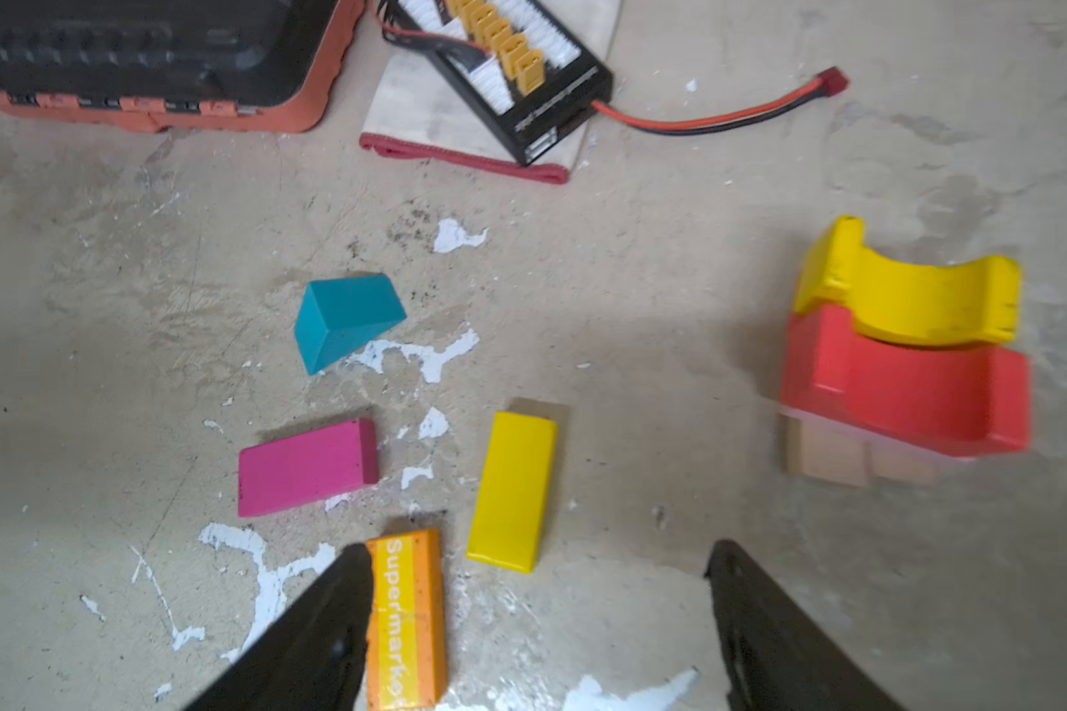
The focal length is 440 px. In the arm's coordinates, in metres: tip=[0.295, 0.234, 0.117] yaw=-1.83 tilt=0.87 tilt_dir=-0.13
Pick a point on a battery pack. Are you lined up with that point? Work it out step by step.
Battery pack: at (502, 47)
Going straight down, the gripper lands at: (568, 540)
Error right in the picture ≈ -0.026 m
Error up in the picture ≈ 0.233 m
Picture right, in the arm's axes = (cos(yaw), sin(yaw)) = (cos(-1.83), sin(-1.83)) = (-0.256, -0.967)
Picture up, in the arm's axes = (-sin(yaw), cos(yaw)) = (0.967, -0.256)
Move = error right · picture right + error up · picture up = -0.026 · (-0.256, -0.967) + 0.233 · (0.967, -0.256) = (0.232, -0.035) m
Target = tip + move = (0.295, 0.234) + (0.232, -0.035) = (0.527, 0.199) m
Length of the move = √(0.232² + (-0.035)²) = 0.235 m
Lined up (within 0.02 m)? 0.235 ≥ 0.02, so no
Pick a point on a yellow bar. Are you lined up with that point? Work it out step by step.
Yellow bar: at (513, 492)
Going straight down, the gripper lands at: (568, 540)
Error right in the picture ≈ -0.021 m
Error up in the picture ≈ 0.018 m
Picture right, in the arm's axes = (cos(yaw), sin(yaw)) = (cos(-1.83), sin(-1.83)) = (-0.256, -0.967)
Picture up, in the arm's axes = (-sin(yaw), cos(yaw)) = (0.967, -0.256)
Move = error right · picture right + error up · picture up = -0.021 · (-0.256, -0.967) + 0.018 · (0.967, -0.256) = (0.023, 0.016) m
Target = tip + move = (0.295, 0.234) + (0.023, 0.016) = (0.318, 0.250) m
Length of the move = √(0.023² + 0.016²) = 0.028 m
Lined up (within 0.02 m)? 0.028 ≥ 0.02, so no
